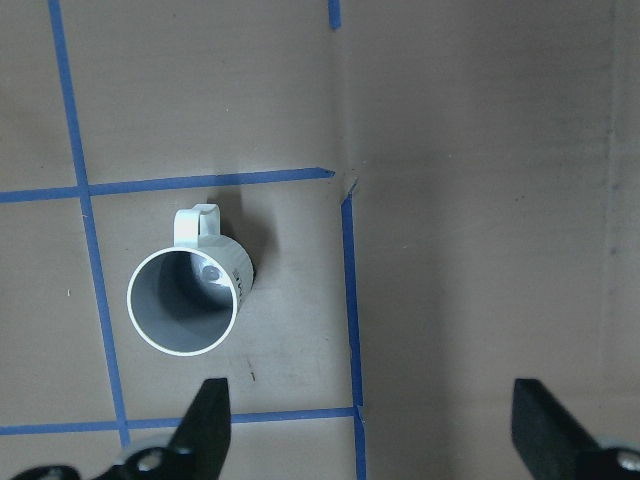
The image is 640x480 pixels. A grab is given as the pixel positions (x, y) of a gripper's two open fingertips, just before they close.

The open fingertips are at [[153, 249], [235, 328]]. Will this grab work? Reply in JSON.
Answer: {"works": true}

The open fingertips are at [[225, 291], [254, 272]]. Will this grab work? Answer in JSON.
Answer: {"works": true}

